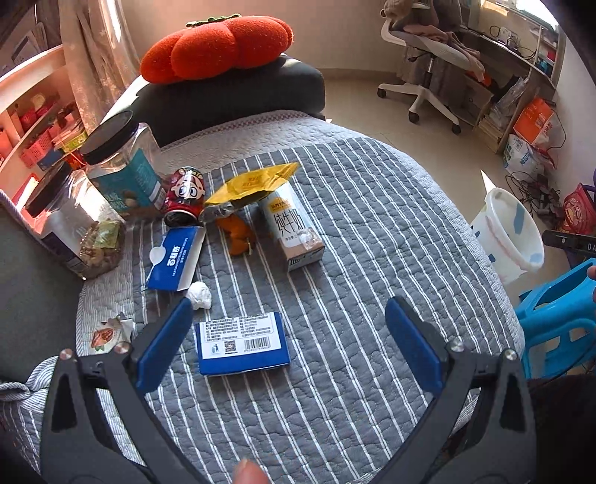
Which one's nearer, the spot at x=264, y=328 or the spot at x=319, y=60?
the spot at x=264, y=328
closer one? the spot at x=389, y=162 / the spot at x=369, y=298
the spot at x=369, y=298
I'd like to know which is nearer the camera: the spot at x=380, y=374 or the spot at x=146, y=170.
the spot at x=380, y=374
